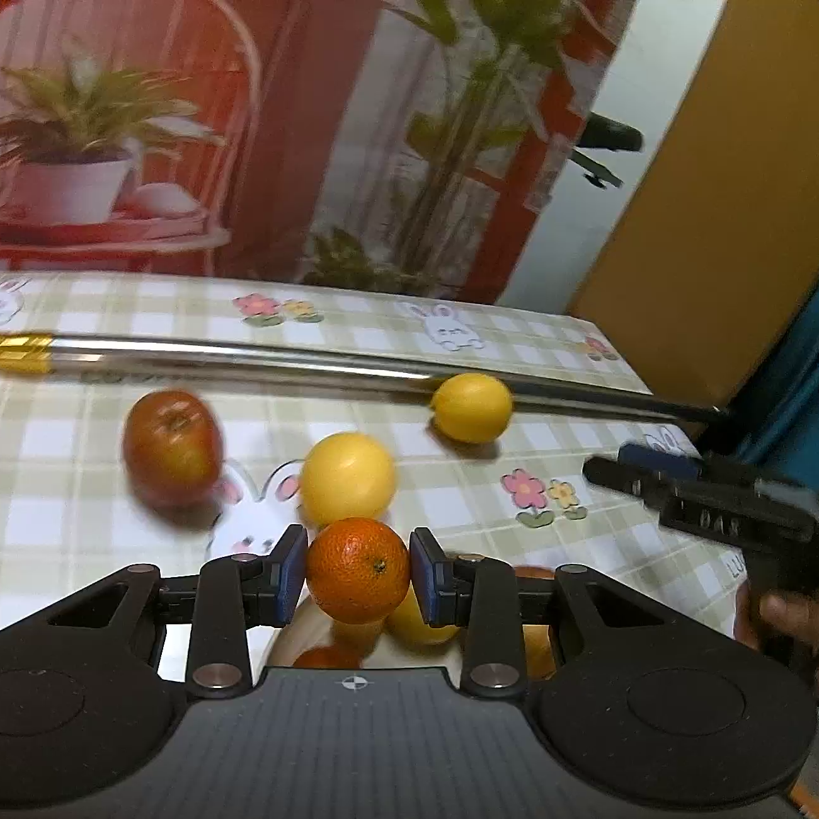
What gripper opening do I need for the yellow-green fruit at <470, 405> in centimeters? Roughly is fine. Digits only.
6

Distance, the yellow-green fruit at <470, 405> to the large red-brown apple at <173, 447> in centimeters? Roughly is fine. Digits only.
21

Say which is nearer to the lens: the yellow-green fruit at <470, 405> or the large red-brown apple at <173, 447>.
large red-brown apple

